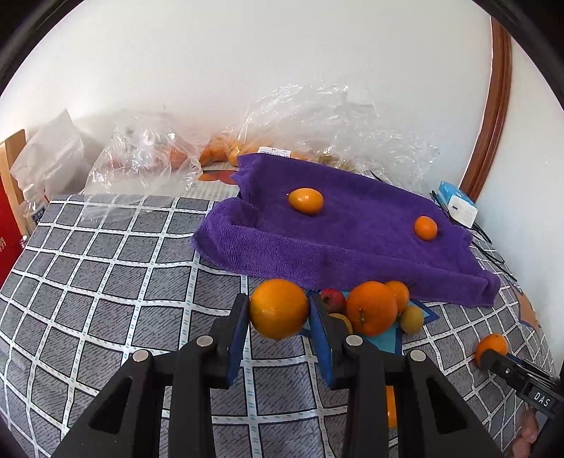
20 centimetres — is pixel (192,280) closer than that to the camera?
Yep.
16 centimetres — is pixel (388,141) closer than that to the camera?
Nope.
9 centimetres — is pixel (435,361) closer than that to the camera?
Nope.
56 centimetres — is pixel (328,65) closer than that to the camera?
Yep.
